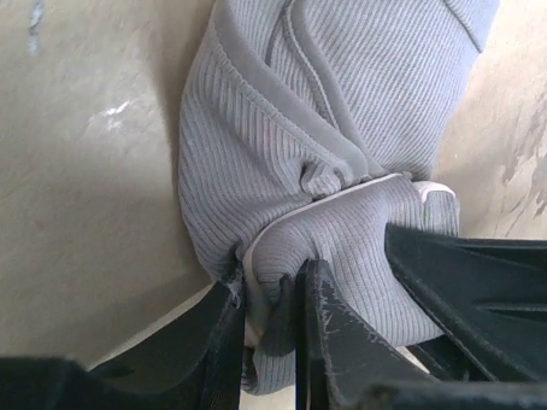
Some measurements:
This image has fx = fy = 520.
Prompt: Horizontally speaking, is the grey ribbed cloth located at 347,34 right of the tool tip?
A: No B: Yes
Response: B

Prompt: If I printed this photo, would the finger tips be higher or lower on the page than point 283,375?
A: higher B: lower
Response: A

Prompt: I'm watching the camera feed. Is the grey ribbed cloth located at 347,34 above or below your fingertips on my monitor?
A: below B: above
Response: B

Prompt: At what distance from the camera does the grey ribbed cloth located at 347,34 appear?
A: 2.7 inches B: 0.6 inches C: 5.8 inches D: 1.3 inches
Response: C

